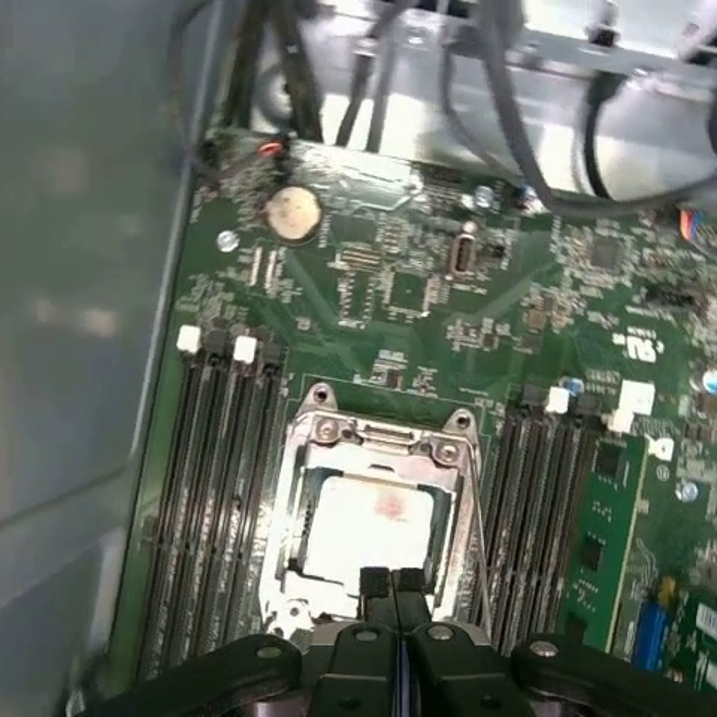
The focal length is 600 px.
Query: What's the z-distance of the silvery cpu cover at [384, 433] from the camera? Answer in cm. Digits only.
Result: 22.3
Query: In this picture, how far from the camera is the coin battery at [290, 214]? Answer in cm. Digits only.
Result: 22.3
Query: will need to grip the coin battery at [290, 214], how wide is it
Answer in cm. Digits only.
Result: 2.1
